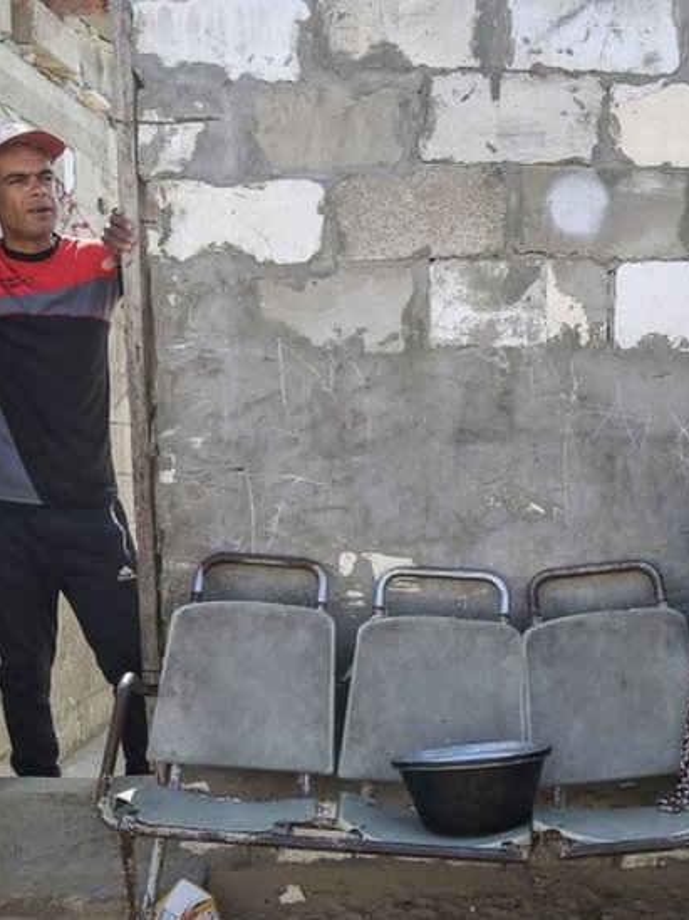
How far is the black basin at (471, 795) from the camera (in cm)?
261.5
